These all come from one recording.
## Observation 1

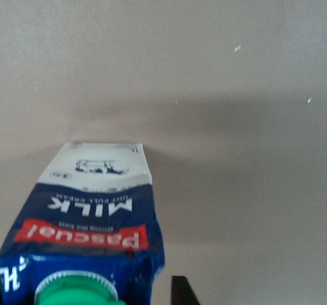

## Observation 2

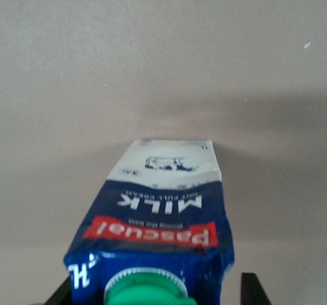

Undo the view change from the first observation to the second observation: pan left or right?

Right.

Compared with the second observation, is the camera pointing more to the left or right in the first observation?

Right.

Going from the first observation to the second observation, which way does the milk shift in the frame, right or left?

Right.

